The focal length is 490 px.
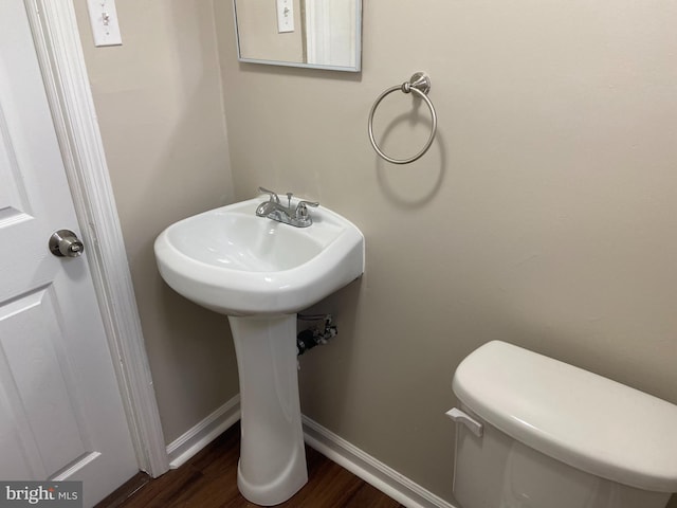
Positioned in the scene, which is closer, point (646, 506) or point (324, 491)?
point (646, 506)

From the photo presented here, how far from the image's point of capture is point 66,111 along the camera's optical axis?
111 centimetres

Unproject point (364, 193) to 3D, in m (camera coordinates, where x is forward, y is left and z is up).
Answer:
(1.25, -0.07, 0.15)

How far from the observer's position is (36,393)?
1.27 meters

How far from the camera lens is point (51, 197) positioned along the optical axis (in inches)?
45.8

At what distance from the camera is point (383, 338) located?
137 centimetres

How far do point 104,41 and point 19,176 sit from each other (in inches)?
14.2

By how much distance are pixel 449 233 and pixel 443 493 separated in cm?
79

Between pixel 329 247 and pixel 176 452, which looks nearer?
pixel 329 247

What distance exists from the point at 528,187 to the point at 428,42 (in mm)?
361

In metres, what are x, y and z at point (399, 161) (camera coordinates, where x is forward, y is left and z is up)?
(1.09, -0.13, 0.20)

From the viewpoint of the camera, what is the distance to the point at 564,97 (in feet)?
2.95

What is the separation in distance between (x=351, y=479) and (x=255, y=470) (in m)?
0.32

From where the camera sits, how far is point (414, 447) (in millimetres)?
1436

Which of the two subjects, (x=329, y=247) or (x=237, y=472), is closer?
(x=329, y=247)

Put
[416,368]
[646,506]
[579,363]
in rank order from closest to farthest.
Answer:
[646,506] < [579,363] < [416,368]

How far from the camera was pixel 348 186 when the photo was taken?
1274mm

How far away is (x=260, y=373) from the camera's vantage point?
1360mm

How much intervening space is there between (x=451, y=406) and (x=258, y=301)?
61 cm

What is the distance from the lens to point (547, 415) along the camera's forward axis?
86 cm

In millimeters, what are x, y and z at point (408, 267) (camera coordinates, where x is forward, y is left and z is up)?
(1235, -176, -33)

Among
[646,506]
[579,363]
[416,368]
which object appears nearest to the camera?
[646,506]

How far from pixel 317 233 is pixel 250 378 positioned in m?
0.45
